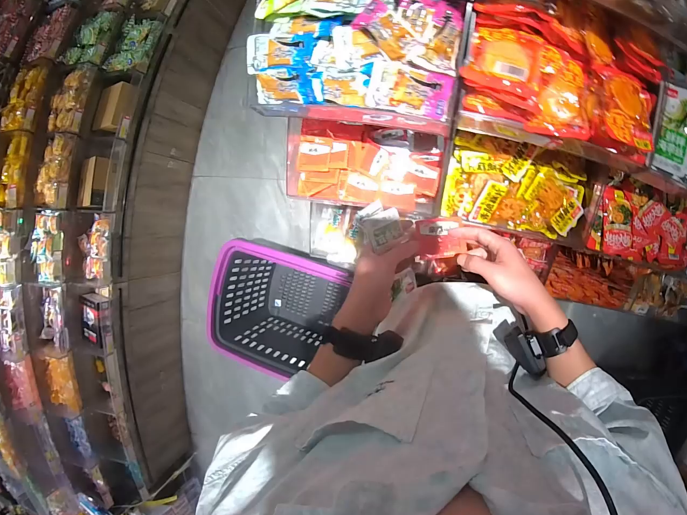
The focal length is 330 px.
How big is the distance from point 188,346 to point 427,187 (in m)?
1.666

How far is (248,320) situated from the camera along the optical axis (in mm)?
1345

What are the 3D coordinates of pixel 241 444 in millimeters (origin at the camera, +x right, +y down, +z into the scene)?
(-111, 186, 289)

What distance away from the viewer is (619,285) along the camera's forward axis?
0.669 metres

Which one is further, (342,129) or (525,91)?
(342,129)

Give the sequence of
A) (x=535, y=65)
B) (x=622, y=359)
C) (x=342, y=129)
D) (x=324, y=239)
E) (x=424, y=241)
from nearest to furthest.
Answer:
(x=535, y=65) < (x=424, y=241) < (x=342, y=129) < (x=324, y=239) < (x=622, y=359)

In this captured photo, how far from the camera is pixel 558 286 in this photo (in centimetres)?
71.8

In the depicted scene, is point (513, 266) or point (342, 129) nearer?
point (513, 266)

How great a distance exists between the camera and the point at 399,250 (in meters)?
0.458

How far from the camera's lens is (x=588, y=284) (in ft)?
2.257

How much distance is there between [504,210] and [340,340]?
1.240ft

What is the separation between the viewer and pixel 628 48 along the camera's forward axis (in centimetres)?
24.0

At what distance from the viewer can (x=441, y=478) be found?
17.9 centimetres

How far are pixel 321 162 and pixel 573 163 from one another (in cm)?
49.8

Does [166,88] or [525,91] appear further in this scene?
[166,88]

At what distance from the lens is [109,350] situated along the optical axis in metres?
1.112

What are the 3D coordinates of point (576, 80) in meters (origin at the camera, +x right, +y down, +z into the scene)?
(0.294, -0.248, 0.312)

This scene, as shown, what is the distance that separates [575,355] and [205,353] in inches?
70.70

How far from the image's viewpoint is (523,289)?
369 mm

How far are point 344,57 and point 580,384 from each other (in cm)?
52.0

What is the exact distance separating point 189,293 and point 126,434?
0.848 meters

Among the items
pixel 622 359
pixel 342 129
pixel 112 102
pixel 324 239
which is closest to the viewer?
pixel 342 129

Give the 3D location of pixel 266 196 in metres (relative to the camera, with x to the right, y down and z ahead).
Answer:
(-0.369, -0.292, 1.540)
